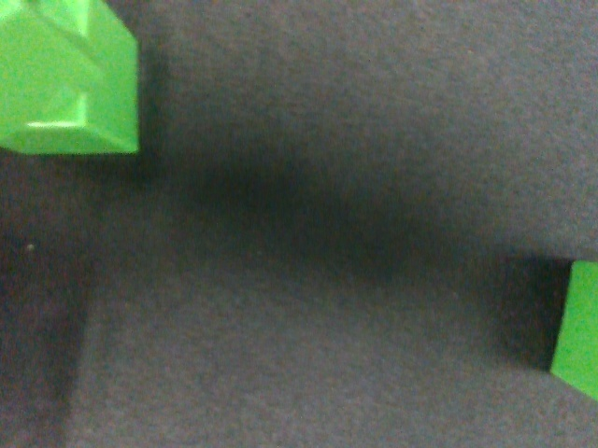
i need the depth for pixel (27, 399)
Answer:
Pixel (27, 399) sits about 156mm away.
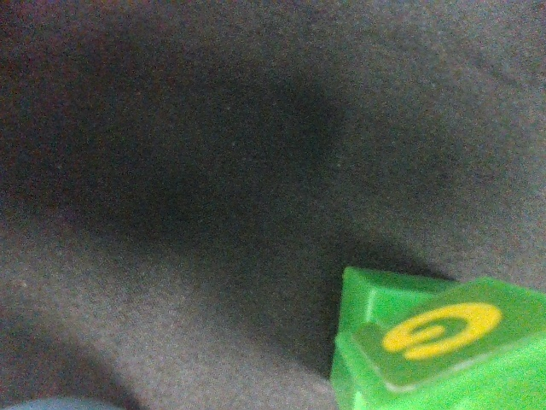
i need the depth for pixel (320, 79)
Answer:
Pixel (320, 79) sits about 136mm away.
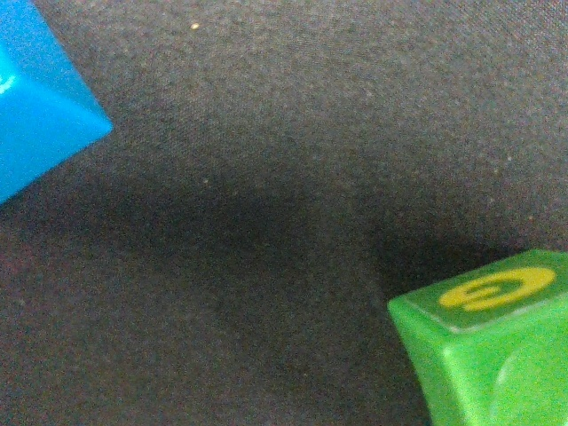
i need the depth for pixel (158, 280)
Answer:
Pixel (158, 280) sits about 107mm away.
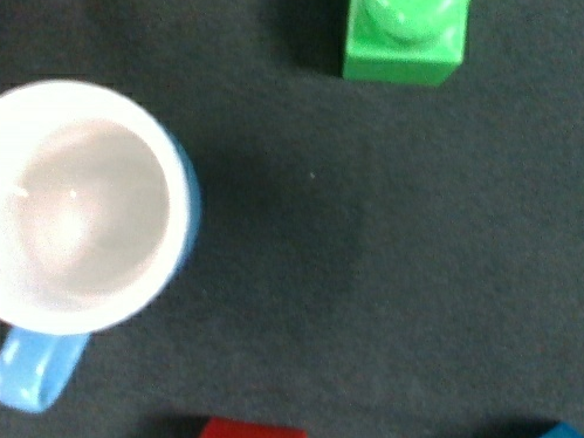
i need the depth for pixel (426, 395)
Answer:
Pixel (426, 395) sits about 228mm away.
